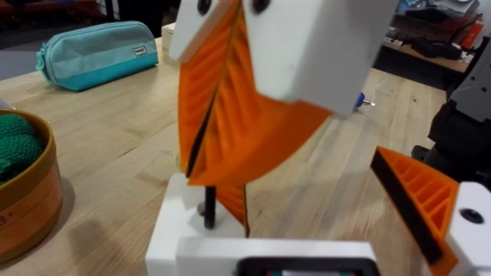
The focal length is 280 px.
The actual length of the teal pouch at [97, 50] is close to 221 millimetres.
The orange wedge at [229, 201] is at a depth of 124 millimetres.
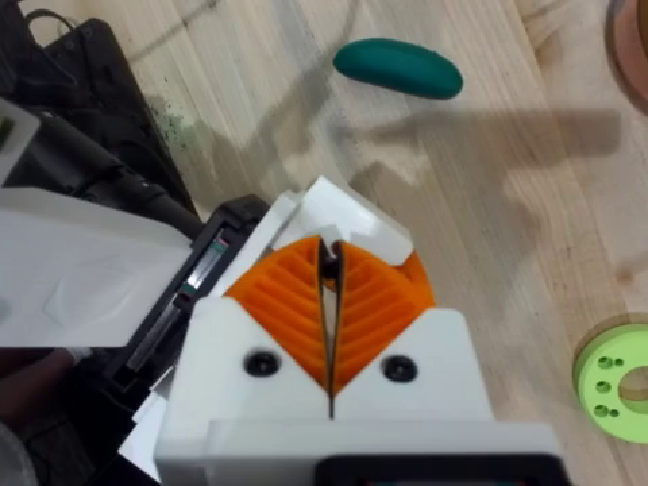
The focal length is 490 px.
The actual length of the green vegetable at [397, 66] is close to 89 millimetres.
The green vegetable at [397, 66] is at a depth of 334 millimetres.
